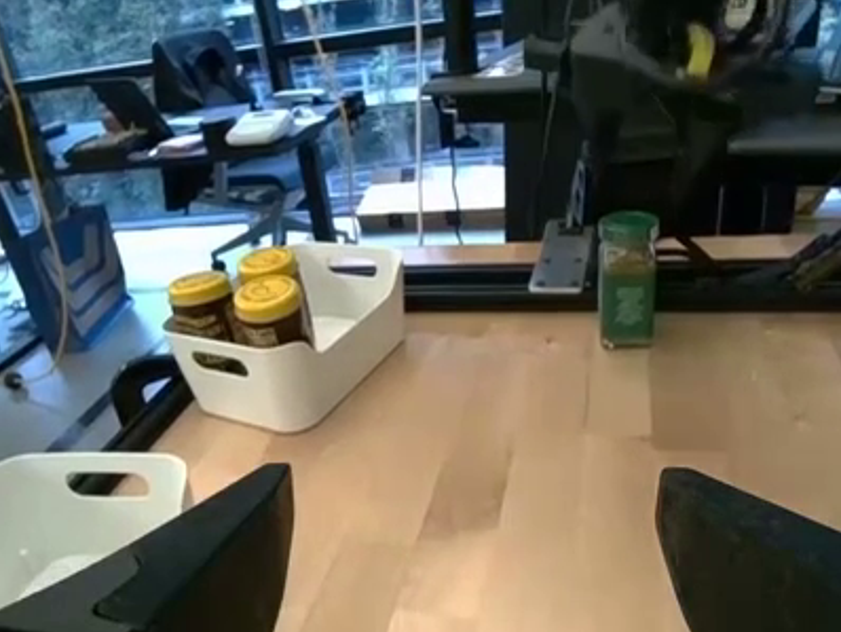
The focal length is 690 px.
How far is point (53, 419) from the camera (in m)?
2.310
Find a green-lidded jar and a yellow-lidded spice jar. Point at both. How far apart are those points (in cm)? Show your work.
Green-lidded jar: at (630, 227), depth ≈ 54.1 cm
Yellow-lidded spice jar: at (269, 299), depth ≈ 49.8 cm
Difference across the image ≈ 28.5 cm
Depth difference = 54.1 - 49.8 = 4.3 cm
Total distance = √(difference across the image² + depth difference²) = √(28.5² + 4.3²) = 28.8 cm
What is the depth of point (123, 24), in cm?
330.1
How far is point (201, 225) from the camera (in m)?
3.624
